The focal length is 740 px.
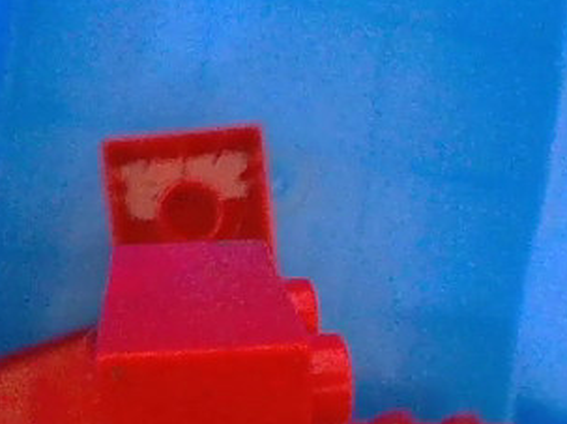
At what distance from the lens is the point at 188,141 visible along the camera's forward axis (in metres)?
0.15

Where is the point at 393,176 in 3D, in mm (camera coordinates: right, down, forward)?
(25, -8, 173)

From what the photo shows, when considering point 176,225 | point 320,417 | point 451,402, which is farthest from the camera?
point 451,402

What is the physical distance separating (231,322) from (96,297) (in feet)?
0.33

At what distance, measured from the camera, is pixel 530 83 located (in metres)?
0.18

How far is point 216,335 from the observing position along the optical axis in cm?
6.6

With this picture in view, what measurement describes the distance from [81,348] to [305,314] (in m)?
0.07

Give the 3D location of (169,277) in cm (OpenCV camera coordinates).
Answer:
(-1.3, 0.7, 8.1)

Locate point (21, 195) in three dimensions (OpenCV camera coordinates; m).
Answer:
(-0.058, -0.004, 0.160)

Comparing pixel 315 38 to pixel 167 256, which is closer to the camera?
pixel 167 256

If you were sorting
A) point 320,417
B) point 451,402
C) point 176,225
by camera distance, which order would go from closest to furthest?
1. point 320,417
2. point 176,225
3. point 451,402

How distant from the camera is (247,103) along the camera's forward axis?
16.9 centimetres

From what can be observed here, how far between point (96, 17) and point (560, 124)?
0.11 metres

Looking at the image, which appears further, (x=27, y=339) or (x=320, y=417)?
(x=27, y=339)

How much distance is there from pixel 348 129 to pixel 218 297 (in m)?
0.10

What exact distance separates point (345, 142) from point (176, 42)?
45 millimetres

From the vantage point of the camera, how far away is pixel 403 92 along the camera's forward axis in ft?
0.57

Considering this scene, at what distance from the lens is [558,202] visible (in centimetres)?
17.5

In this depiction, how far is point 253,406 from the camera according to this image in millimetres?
65

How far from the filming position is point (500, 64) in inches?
7.05

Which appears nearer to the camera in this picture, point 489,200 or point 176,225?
point 176,225

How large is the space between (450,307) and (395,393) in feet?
0.08

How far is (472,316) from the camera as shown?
0.17m
